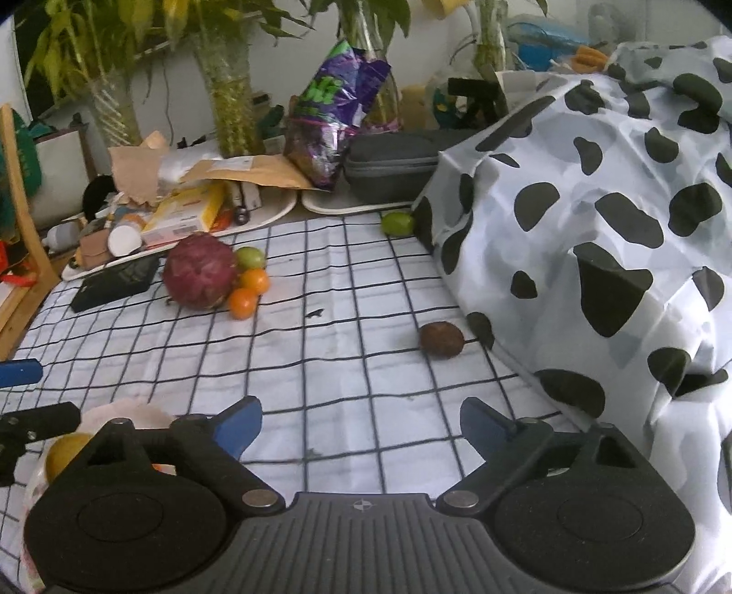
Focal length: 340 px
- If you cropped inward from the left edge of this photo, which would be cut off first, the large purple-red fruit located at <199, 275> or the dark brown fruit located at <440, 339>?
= the large purple-red fruit
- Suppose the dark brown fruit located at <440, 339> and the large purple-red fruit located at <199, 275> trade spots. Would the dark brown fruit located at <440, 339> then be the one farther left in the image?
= yes
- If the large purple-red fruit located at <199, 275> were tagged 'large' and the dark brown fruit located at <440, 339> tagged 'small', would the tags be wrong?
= no
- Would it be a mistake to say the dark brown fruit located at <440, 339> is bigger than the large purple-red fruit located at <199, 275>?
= yes
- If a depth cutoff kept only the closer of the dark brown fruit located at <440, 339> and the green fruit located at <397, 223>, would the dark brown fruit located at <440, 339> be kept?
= yes
